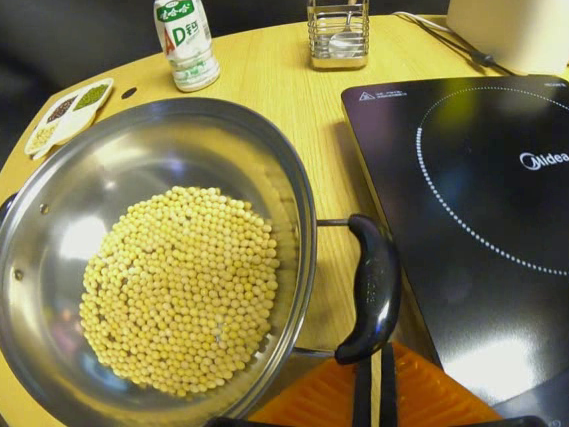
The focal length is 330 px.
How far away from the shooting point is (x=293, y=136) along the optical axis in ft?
1.029

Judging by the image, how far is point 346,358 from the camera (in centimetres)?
11.1

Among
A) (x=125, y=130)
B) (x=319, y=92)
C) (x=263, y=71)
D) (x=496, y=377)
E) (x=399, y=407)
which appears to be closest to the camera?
(x=399, y=407)

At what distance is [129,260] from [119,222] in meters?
0.047

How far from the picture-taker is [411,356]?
11.5 cm

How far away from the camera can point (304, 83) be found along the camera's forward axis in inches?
14.68

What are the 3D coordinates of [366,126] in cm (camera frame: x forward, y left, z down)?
(22.1, -5.8, -7.3)

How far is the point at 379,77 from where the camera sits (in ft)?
1.166

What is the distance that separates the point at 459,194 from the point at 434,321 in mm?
90

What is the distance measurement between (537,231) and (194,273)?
0.230m

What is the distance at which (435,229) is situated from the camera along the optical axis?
162mm

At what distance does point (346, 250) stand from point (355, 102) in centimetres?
13.4

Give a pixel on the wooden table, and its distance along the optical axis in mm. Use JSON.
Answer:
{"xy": [296, 105], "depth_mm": 347}

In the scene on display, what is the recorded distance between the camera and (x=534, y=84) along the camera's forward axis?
221 mm

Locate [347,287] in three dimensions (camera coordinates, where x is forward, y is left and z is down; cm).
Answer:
(20.7, -4.0, 5.7)

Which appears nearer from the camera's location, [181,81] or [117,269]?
[117,269]

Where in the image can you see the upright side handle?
[371,287]

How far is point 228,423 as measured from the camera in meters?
0.073

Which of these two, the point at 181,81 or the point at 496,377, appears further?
the point at 181,81

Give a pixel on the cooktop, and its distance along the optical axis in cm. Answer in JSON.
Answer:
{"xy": [536, 234], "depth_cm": 14.3}
